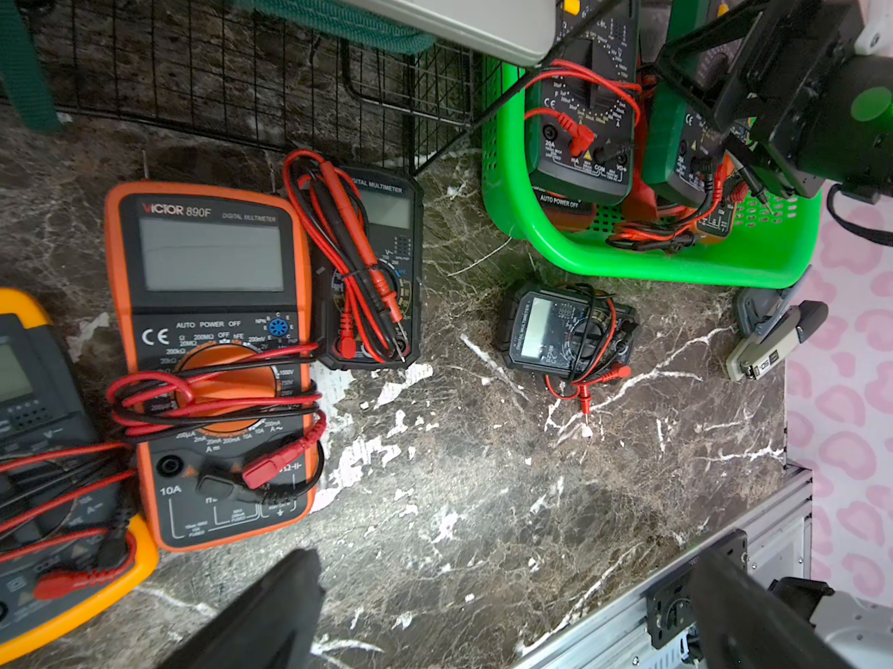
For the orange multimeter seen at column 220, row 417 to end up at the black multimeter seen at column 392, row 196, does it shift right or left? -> Right.
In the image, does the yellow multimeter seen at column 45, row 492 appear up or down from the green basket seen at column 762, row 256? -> Down.
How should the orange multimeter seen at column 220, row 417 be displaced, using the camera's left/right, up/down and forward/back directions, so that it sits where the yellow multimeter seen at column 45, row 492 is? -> 6.2 centimetres left / 2.7 centimetres down / 2.0 centimetres back.
